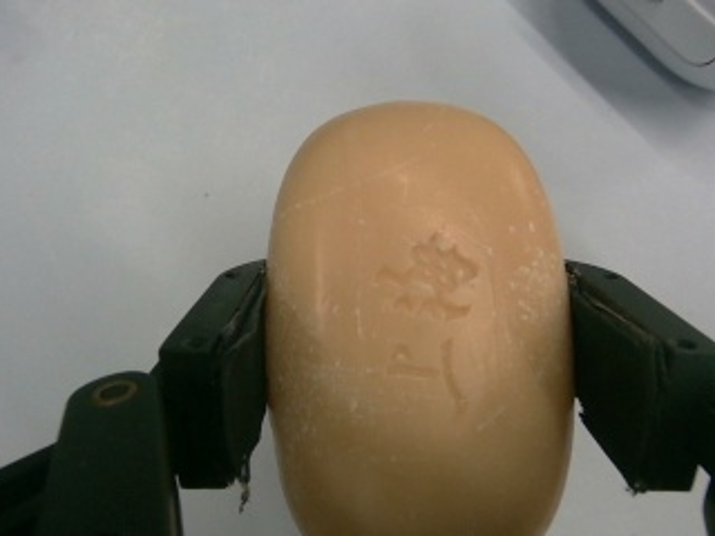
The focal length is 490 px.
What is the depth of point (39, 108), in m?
0.202
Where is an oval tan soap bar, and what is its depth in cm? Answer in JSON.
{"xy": [418, 360], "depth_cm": 6.9}
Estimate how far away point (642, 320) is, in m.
0.072
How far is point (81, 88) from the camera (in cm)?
20.7
